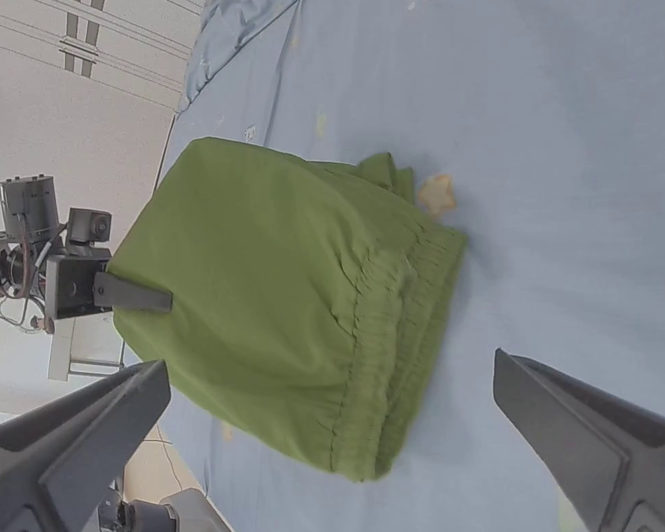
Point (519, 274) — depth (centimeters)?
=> Roughly 22 cm.
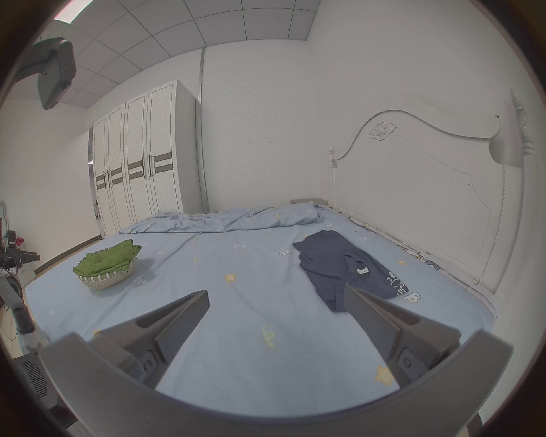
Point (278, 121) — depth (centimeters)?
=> Roughly 169 cm.
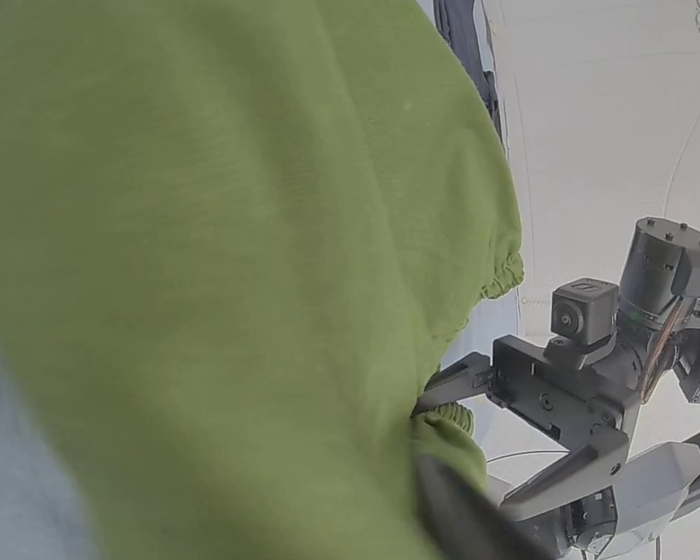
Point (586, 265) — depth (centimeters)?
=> Roughly 74 cm.
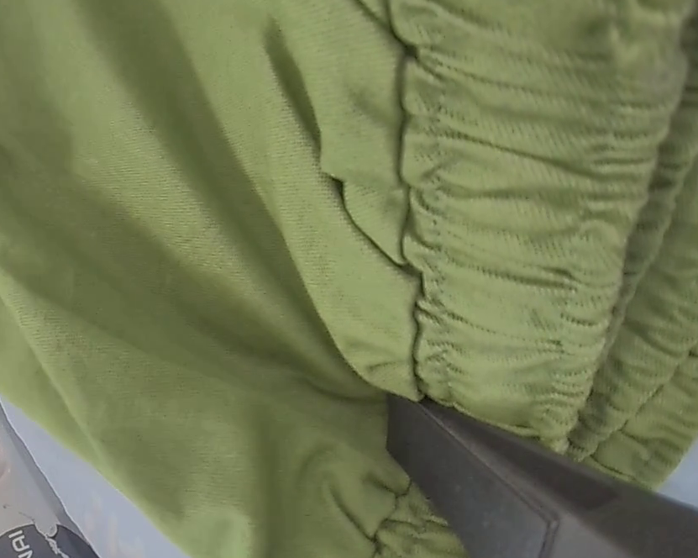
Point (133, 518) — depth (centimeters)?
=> Roughly 16 cm.
